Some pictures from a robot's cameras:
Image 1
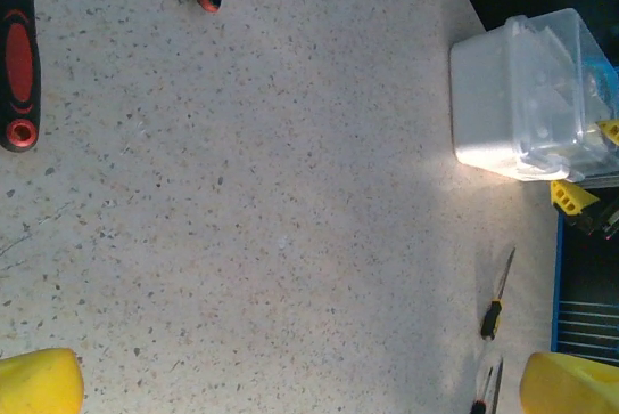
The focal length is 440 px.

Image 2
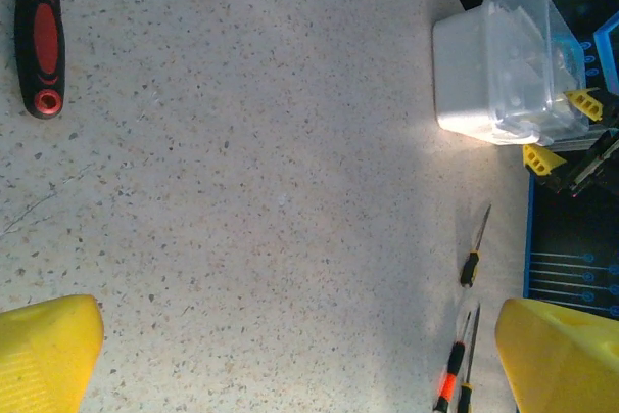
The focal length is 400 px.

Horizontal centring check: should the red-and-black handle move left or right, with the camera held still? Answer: right
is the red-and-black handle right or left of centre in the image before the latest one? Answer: left
